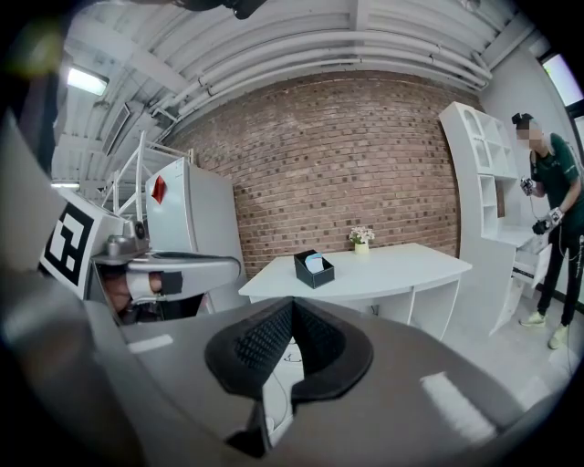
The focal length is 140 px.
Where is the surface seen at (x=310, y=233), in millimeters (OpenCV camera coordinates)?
(144, 18, 1132)

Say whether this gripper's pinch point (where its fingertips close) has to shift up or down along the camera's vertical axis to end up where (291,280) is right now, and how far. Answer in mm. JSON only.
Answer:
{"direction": "down", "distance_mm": 209}

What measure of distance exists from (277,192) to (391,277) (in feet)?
3.28

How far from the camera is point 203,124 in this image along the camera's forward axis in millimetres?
1241

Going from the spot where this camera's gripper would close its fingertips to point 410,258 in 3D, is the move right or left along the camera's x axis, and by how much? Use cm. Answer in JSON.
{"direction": "right", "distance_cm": 71.4}

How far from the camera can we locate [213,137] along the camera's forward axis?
1.23m

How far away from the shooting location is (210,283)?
113mm

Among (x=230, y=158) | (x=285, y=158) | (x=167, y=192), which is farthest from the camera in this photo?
(x=230, y=158)

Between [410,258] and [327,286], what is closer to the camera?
[327,286]

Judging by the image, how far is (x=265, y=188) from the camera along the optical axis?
3.826 feet

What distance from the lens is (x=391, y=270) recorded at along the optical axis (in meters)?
0.61

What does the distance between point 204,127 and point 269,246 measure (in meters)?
1.61

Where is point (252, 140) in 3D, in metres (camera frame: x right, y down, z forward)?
(-0.387, -0.859, 1.138)

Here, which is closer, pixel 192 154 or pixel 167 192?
pixel 167 192

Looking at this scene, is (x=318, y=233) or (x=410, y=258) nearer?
(x=410, y=258)

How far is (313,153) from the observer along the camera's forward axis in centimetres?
104.8

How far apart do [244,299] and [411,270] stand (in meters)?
1.26

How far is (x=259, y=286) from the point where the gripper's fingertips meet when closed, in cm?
62.4

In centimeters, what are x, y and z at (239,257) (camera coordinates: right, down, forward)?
(-48.3, 24.1, 117.9)

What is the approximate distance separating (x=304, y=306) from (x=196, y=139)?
203.9 cm

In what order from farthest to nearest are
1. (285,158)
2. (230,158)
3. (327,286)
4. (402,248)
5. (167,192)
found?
(230,158) → (285,158) → (402,248) → (167,192) → (327,286)

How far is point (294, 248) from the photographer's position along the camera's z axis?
3.860ft

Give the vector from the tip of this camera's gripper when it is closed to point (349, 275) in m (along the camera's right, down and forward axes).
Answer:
(0.288, 0.175, 0.545)

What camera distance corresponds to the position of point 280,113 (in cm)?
105.4

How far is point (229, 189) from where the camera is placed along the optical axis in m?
1.13

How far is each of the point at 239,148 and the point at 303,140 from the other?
2.039ft

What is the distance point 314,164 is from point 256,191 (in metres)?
0.55
